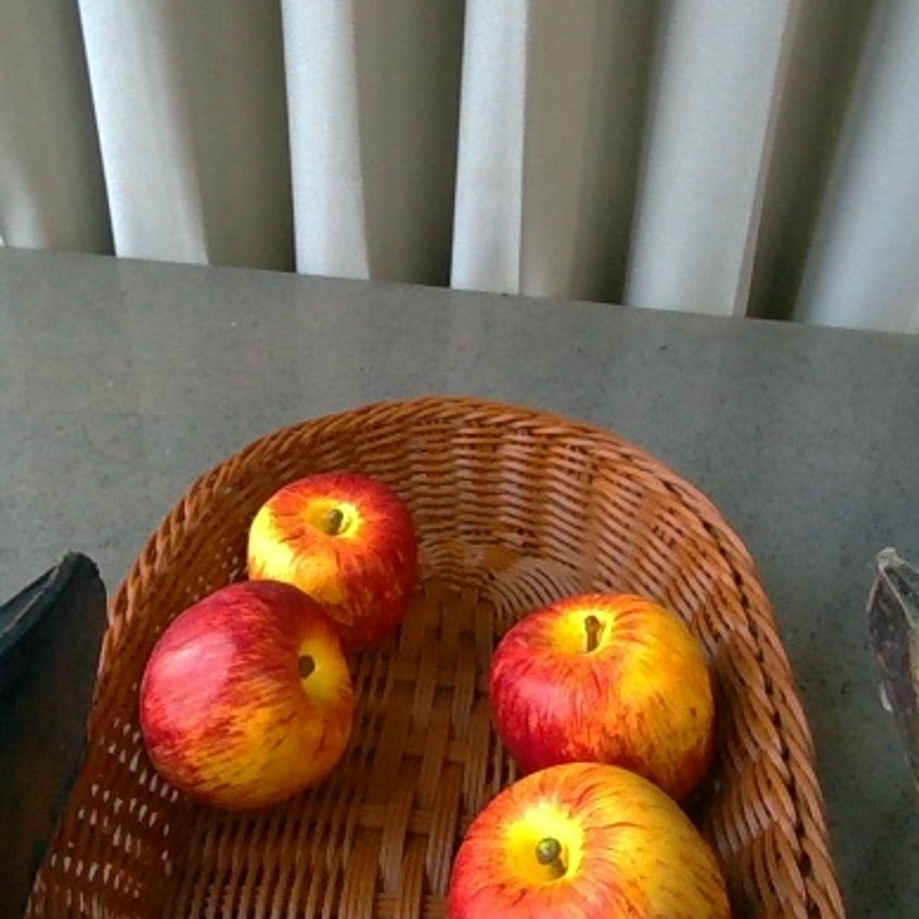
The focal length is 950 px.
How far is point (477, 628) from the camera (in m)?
0.40
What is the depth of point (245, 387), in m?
0.60
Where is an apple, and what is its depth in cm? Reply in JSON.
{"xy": [247, 678], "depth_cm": 29.1}
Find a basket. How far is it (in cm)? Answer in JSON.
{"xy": [538, 508], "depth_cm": 44.2}
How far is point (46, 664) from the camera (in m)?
0.08
